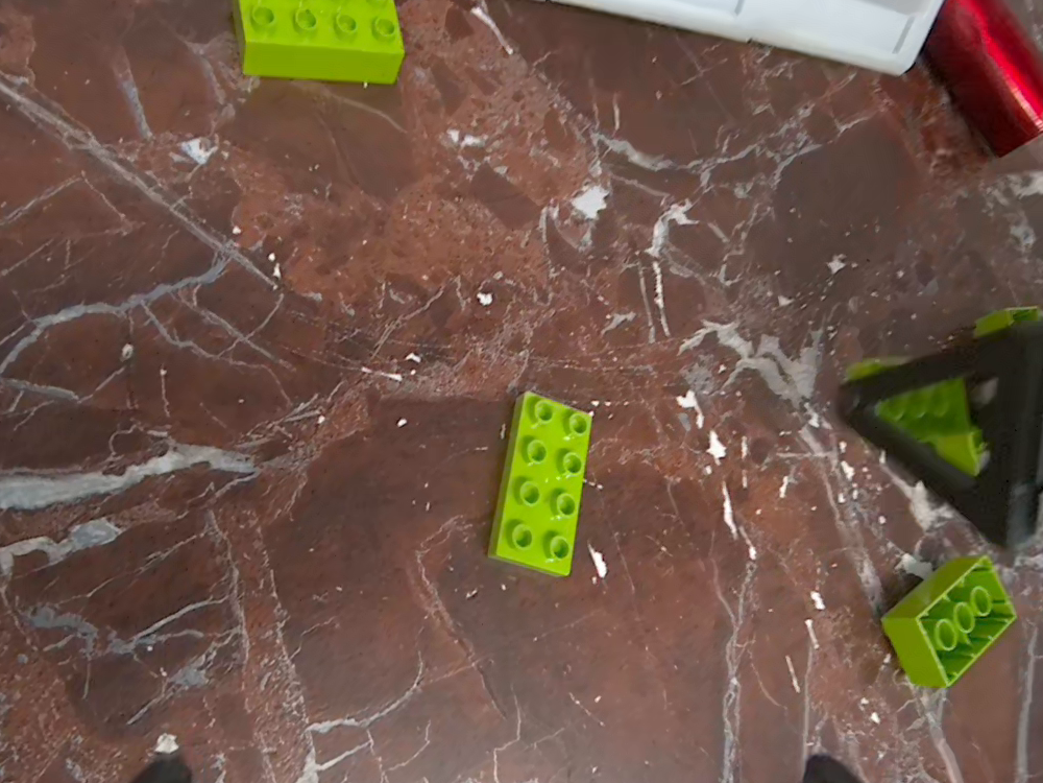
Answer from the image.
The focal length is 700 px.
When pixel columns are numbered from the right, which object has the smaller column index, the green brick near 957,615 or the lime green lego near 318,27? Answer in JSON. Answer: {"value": "the green brick"}
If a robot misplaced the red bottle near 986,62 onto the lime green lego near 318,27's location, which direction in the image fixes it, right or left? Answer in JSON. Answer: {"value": "right"}
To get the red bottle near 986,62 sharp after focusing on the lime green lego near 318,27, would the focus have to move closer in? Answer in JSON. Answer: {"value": "no"}
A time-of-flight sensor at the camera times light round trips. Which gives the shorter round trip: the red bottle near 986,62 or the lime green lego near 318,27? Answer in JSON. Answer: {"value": "the lime green lego"}
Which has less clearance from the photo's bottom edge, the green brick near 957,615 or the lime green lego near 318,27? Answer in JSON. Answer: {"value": "the green brick"}
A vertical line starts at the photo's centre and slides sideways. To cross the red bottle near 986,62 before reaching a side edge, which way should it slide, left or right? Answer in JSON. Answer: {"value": "right"}
